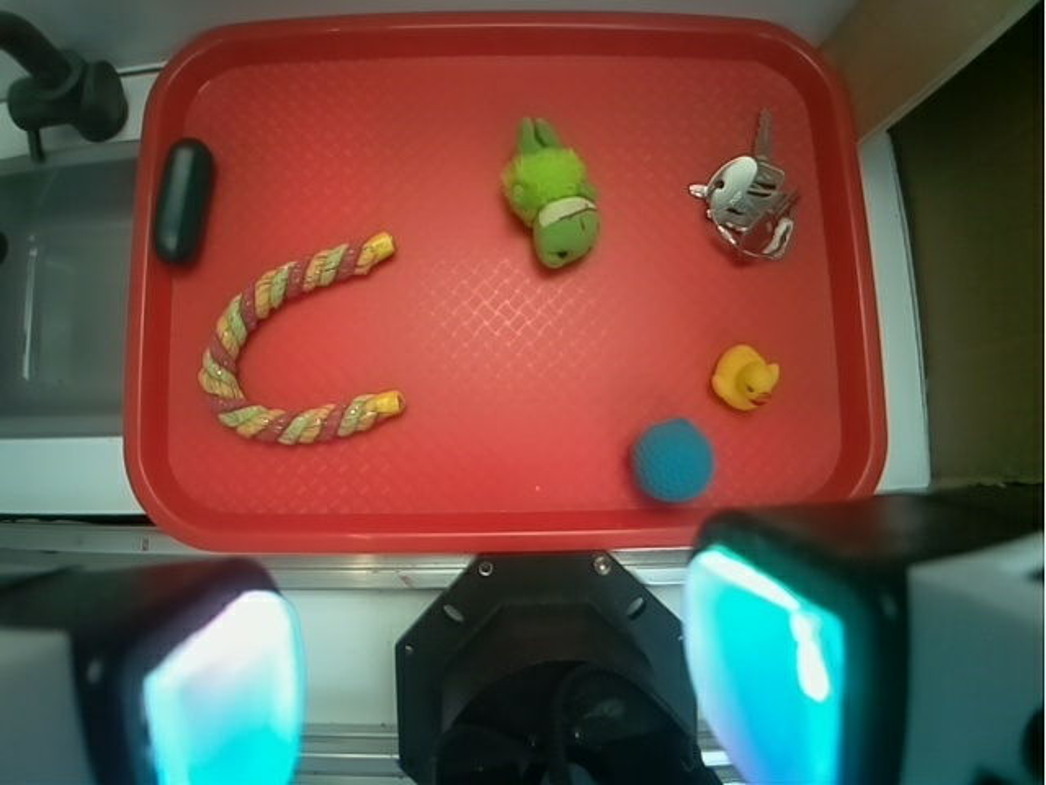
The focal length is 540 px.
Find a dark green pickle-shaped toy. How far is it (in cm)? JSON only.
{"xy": [185, 198], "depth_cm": 28.3}
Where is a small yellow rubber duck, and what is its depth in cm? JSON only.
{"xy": [746, 378], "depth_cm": 28.0}
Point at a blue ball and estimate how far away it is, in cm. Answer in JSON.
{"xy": [674, 462], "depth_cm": 27.0}
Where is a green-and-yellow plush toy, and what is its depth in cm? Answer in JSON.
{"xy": [553, 195], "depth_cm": 27.3}
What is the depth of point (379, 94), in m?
0.308
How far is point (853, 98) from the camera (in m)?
0.300
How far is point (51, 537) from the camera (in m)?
0.291
